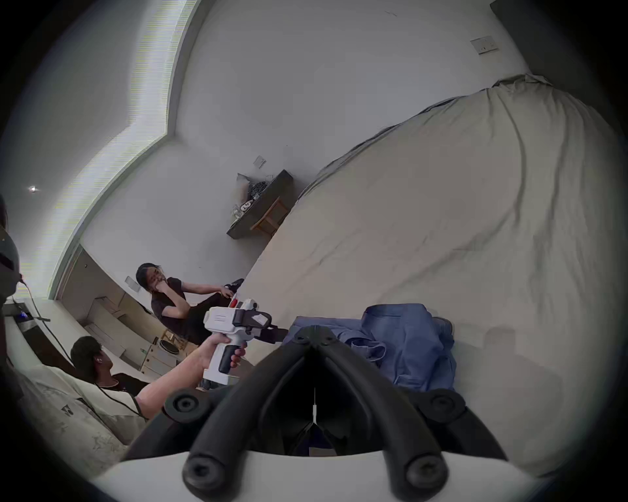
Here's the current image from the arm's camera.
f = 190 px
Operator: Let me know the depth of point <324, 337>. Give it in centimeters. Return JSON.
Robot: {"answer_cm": 9.2}
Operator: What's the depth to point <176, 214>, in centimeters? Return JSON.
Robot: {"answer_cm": 188.7}
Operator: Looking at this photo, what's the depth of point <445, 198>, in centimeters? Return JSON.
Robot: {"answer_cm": 36.7}
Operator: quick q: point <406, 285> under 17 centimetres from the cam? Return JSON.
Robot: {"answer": false}
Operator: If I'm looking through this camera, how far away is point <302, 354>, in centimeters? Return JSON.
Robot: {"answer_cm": 7.9}
